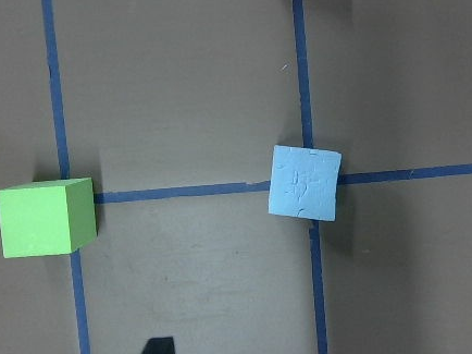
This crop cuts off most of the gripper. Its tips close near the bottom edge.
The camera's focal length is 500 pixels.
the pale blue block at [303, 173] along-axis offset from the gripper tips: 30cm
